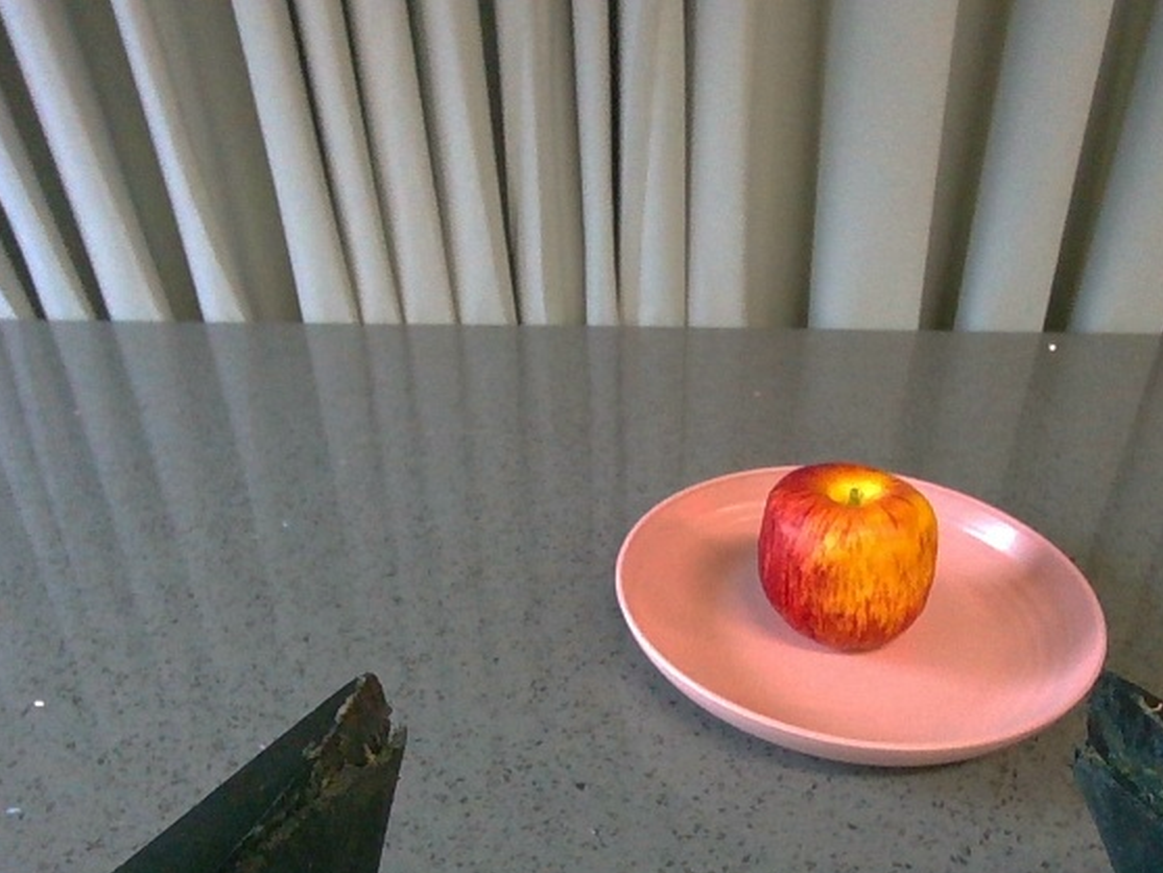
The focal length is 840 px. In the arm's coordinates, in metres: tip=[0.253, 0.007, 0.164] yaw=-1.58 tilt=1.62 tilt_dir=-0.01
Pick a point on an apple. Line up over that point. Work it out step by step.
Apple: at (846, 550)
Spot straight below the gripper: below the picture
Offset right in the picture ≈ 0.065 m
Offset up in the picture ≈ 0.185 m
Picture right, in the arm's axes = (cos(yaw), sin(yaw)) = (cos(-1.58), sin(-1.58)) = (-0.009, -1.000)
Picture up, in the arm's axes = (-sin(yaw), cos(yaw)) = (1.000, -0.009)
Move = offset right · picture right + offset up · picture up = 0.065 · (-0.009, -1.000) + 0.185 · (1.000, -0.009) = (0.184, -0.067) m
New position = tip + move = (0.253, 0.007) + (0.184, -0.067) = (0.437, -0.060) m
Length of the move = √(0.184² + (-0.067)²) = 0.196 m
Already lined up (within 0.02 m)? 0.196 ≥ 0.02, so no
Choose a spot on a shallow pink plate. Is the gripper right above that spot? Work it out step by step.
Shallow pink plate: at (999, 656)
Spot straight below the gripper: below the picture
Offset right in the picture ≈ 0.135 m
Offset up in the picture ≈ 0.189 m
Picture right, in the arm's axes = (cos(yaw), sin(yaw)) = (cos(-1.58), sin(-1.58)) = (-0.009, -1.000)
Picture up, in the arm's axes = (-sin(yaw), cos(yaw)) = (1.000, -0.009)
Move = offset right · picture right + offset up · picture up = 0.135 · (-0.009, -1.000) + 0.189 · (1.000, -0.009) = (0.188, -0.137) m
New position = tip + move = (0.253, 0.007) + (0.188, -0.137) = (0.441, -0.130) m
Length of the move = √(0.188² + (-0.137)²) = 0.233 m
Lined up (within 0.02 m)? 0.233 ≥ 0.02, so no
